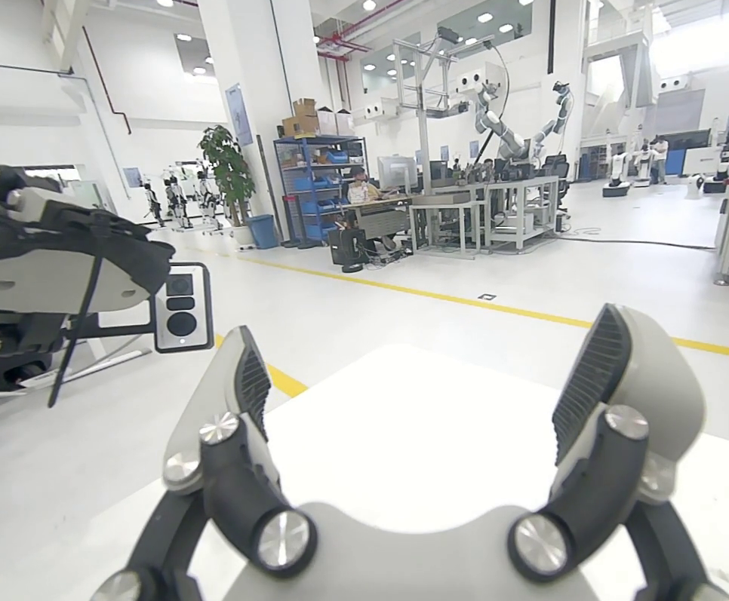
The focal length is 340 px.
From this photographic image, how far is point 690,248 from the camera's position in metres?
2.681

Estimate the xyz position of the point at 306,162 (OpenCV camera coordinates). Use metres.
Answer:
(-0.729, -1.875, 4.752)

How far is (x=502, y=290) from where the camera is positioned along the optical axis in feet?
8.764

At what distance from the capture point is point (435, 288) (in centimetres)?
300.0

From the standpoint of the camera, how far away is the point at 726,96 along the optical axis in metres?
3.831

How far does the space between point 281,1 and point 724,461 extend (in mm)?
5678

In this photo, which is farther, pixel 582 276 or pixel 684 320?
pixel 582 276

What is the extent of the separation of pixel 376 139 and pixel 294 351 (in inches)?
188.69

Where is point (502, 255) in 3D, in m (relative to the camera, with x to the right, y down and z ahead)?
(1.613, -0.520, 3.669)

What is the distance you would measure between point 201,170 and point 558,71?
19.942 feet

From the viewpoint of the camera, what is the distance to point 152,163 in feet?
21.448

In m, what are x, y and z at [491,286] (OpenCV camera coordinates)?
(1.141, -0.126, 2.837)

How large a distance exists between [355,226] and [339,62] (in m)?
4.473

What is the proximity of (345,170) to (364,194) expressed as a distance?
100.9 centimetres

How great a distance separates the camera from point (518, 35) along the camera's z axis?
525.4cm

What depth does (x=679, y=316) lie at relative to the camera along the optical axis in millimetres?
1732

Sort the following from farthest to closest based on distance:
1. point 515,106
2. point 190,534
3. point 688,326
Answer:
1. point 515,106
2. point 688,326
3. point 190,534

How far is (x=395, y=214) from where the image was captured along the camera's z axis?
4.221 m

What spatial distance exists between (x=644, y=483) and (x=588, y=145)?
659.2 centimetres

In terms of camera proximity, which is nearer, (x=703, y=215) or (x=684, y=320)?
(x=684, y=320)

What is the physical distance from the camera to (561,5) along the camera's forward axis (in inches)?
178.33

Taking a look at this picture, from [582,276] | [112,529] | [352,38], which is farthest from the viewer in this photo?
[352,38]

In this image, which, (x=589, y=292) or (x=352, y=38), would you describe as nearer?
(x=589, y=292)
